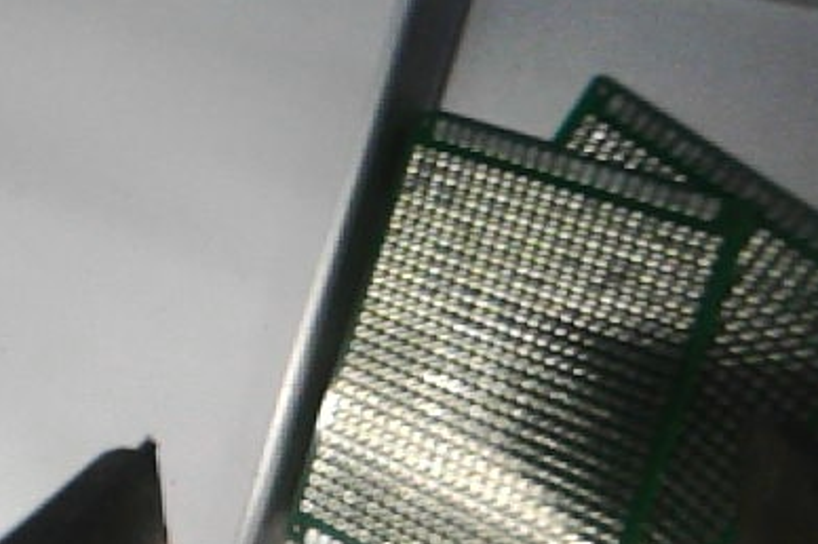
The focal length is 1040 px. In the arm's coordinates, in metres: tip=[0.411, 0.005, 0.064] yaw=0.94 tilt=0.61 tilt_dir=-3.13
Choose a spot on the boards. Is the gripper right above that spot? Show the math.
Boards: pixel (458, 473)
Spot straight below the gripper: (587, 461)
Gap right in the image: about -0.023 m
Gap up in the image: about -0.002 m
Image right, in the arm's axes = (cos(yaw), sin(yaw)) = (cos(0.94), sin(0.94)) = (0.590, 0.808)
Image up, in the arm's axes = (-sin(yaw), cos(yaw)) = (-0.808, 0.590)
Move = gap right * image right + gap up * image up = -0.023 * (0.590, 0.808) + (-0.002) * (-0.808, 0.590) = (-0.012, -0.020) m
New position = tip + move = (0.411, 0.005) + (-0.012, -0.020) = (0.399, -0.015) m
Length of the move = sqrt((-0.012)^2 + (-0.020)^2) = 0.023 m
Lined up (within 0.02 m)? 0.023 >= 0.02, so no
